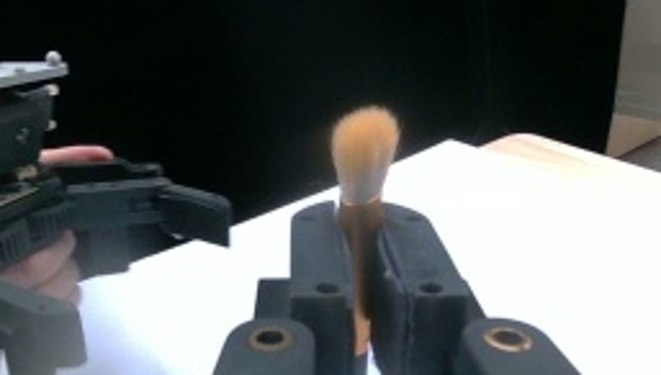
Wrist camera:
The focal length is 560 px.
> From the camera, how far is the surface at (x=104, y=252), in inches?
Looks like 10.6 inches.
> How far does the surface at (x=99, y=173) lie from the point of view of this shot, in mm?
The surface at (x=99, y=173) sits about 274 millimetres away.
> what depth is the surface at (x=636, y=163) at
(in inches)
Roughly 72.3 inches.
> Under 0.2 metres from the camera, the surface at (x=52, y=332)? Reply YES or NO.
YES
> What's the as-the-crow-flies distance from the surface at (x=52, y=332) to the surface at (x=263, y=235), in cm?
The distance is about 36.3 centimetres.
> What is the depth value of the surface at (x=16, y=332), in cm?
Somewhere near 17.2 centimetres.
